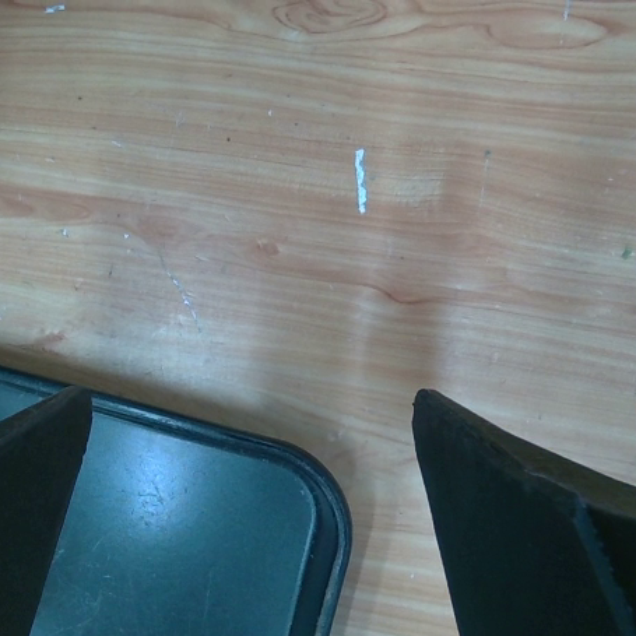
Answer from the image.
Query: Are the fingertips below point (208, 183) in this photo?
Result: yes
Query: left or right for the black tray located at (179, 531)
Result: left
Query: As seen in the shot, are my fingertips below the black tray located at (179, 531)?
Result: no
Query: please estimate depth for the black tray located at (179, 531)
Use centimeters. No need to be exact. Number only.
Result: 24
